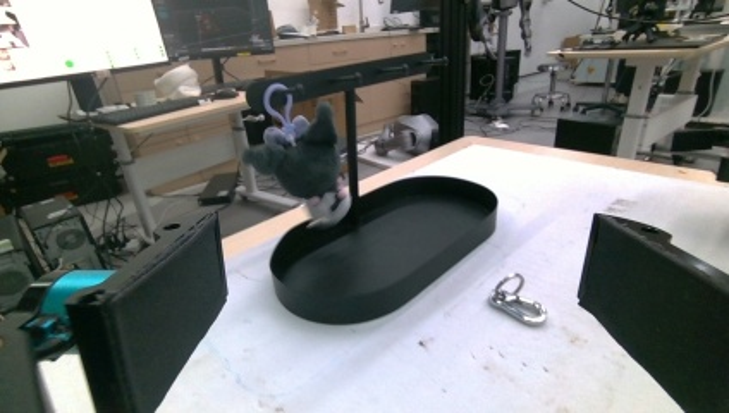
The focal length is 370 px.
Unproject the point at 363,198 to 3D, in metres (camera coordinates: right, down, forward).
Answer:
(0.001, -0.008, 0.480)

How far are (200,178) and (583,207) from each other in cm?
235.1

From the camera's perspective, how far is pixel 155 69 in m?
2.025

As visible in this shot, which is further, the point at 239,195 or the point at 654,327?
the point at 239,195

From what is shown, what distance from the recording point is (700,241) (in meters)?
0.386

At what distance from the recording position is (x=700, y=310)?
0.061 meters

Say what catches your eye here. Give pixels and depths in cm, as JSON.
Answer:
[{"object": "monitor", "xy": [76, 35], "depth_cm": 128.6}]

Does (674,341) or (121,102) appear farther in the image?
(121,102)

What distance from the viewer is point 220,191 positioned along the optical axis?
219.3 cm

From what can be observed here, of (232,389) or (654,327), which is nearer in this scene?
(654,327)

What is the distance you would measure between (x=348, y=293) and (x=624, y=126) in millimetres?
2055

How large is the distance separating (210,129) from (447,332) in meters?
2.168

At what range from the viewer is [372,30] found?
10.841ft

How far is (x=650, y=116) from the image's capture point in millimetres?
1930

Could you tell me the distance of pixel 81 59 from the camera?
131.4 centimetres

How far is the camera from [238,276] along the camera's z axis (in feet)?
1.277

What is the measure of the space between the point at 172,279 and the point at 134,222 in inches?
85.01

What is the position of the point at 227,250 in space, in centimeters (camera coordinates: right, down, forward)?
(-17.2, 5.8, 47.4)
